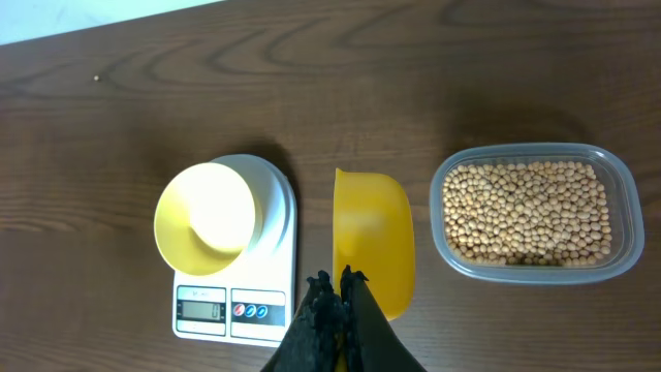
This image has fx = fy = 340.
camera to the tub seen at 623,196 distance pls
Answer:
around 0.278 m
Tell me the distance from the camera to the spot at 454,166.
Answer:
around 0.316 m
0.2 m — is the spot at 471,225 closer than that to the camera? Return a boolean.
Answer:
false
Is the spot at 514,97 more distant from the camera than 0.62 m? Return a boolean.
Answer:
false
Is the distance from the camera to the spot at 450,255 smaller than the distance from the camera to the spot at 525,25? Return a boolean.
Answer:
true
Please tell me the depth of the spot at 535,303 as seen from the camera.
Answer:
around 0.333 m
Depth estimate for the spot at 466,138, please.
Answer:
around 0.384 m
